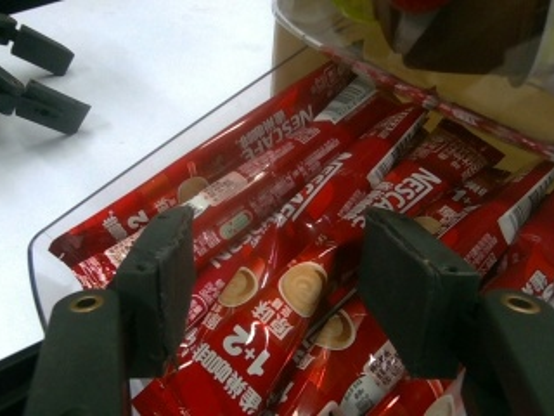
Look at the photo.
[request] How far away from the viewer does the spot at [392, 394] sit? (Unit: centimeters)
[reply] 9.6 centimeters
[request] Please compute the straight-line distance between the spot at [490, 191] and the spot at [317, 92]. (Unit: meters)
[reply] 0.075 meters
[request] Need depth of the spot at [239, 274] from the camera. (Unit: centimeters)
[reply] 12.1 centimeters
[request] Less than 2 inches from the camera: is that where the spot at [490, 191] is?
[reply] no
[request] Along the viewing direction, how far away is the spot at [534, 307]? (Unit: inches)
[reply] 2.5 inches
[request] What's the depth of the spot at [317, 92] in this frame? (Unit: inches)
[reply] 6.3 inches
